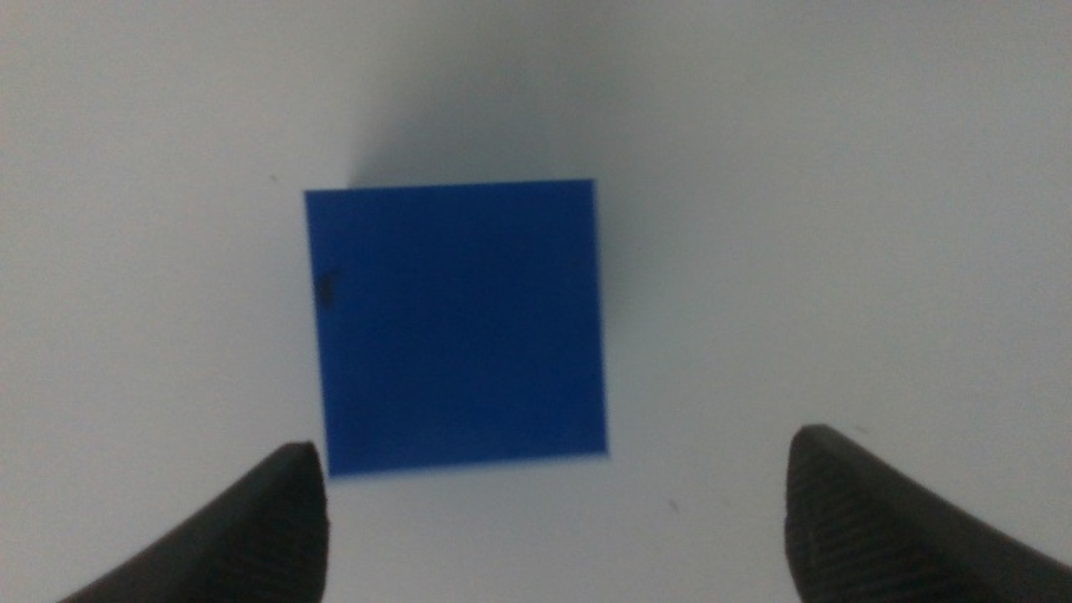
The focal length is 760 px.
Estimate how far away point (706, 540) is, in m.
0.199
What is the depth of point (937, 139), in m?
0.194
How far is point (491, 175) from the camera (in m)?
0.183
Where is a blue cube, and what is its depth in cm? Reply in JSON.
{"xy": [456, 268], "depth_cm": 13.5}
